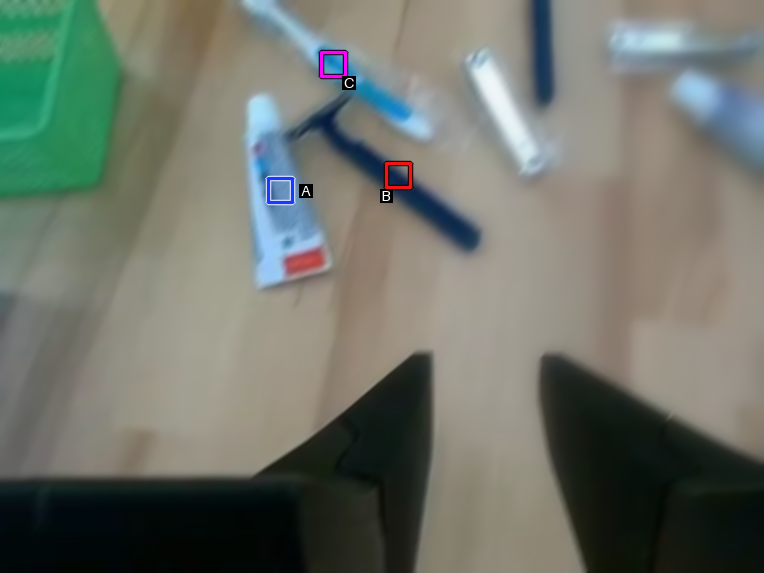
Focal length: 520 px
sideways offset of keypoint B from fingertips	33 mm left
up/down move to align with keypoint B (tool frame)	21 mm up
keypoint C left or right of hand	Left
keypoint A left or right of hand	Left
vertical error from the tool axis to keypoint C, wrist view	77 mm up
